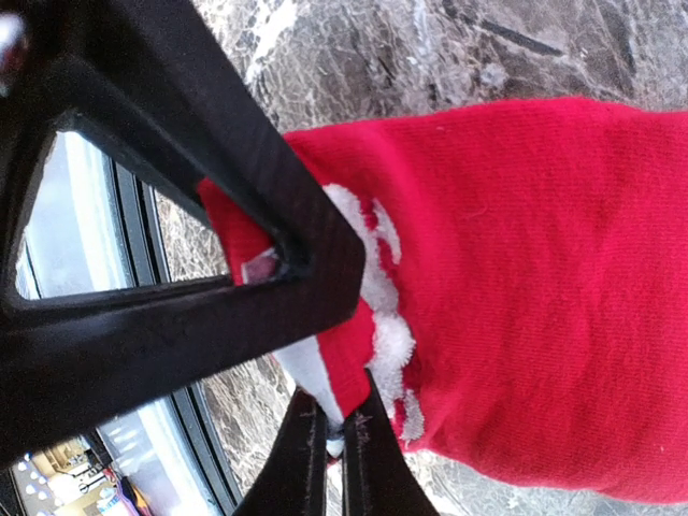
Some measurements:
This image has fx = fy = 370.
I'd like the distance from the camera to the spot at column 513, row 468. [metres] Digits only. 0.064
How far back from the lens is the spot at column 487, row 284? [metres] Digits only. 0.063
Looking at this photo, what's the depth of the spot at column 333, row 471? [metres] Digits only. 0.127
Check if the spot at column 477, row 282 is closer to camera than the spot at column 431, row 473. Yes
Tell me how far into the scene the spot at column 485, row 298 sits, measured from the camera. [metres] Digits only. 0.063
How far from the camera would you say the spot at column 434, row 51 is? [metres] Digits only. 0.066
